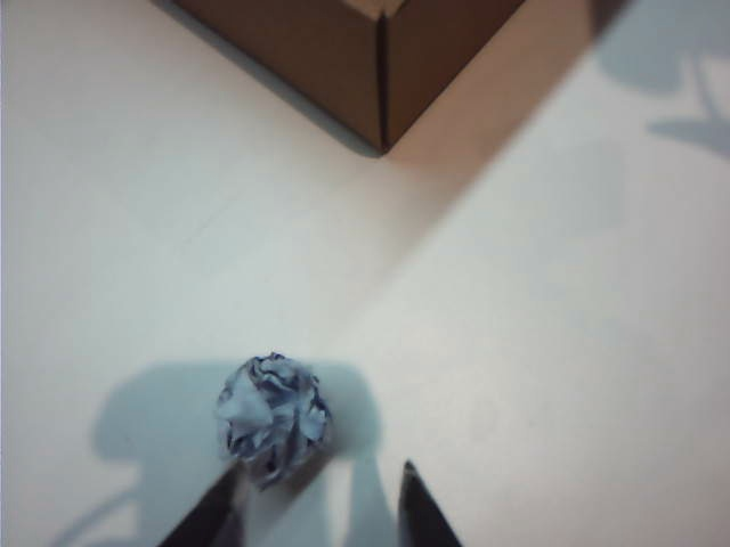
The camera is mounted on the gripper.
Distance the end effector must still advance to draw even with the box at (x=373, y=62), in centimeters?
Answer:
8.3 cm
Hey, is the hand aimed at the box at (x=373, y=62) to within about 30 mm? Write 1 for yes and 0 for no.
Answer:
0
